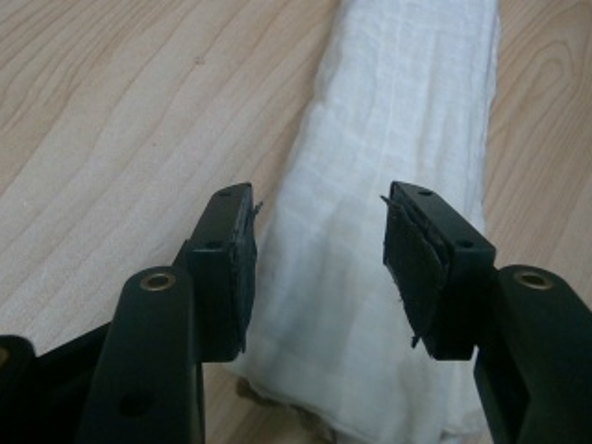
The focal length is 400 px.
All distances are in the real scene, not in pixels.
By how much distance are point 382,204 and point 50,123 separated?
118mm

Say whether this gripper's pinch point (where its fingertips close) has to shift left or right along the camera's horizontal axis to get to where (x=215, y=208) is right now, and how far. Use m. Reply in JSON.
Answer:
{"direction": "left", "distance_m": 0.027}

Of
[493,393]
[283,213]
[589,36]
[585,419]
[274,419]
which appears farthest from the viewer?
[589,36]

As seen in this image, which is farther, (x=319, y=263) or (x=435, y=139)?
(x=435, y=139)

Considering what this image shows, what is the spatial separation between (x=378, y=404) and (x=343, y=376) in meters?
0.013

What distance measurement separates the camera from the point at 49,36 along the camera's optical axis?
0.493 feet

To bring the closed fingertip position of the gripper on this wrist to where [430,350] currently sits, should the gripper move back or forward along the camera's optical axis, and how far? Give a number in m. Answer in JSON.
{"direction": "back", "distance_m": 0.031}

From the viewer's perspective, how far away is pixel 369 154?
0.149 m

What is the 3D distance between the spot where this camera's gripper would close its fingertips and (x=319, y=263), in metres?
0.022

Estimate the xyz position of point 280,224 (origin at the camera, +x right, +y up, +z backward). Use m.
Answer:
(-0.005, -0.001, -0.135)

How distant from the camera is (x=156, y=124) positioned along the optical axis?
0.144m

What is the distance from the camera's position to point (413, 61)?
16.8 centimetres

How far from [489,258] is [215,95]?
0.382 ft

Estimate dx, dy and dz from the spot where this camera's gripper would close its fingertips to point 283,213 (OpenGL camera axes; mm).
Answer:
(-13, 5, -24)

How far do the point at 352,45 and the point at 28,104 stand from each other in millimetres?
124

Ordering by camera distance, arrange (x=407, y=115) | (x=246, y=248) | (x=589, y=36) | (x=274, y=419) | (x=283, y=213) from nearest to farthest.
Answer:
(x=246, y=248) → (x=274, y=419) → (x=283, y=213) → (x=407, y=115) → (x=589, y=36)

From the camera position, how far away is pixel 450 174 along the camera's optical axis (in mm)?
152

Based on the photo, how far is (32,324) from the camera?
11.4 cm

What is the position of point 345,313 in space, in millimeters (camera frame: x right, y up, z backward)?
(15, -29, -126)

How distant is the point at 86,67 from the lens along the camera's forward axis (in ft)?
0.485

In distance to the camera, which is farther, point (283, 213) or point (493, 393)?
point (283, 213)

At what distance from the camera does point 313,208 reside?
0.137m

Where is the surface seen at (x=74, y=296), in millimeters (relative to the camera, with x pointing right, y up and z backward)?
(-66, -22, -119)

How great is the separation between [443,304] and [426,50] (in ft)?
0.436

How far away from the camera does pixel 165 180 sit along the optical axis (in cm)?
13.6

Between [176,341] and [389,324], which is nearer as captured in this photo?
[176,341]

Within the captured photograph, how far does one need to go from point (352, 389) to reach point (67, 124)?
12.9cm
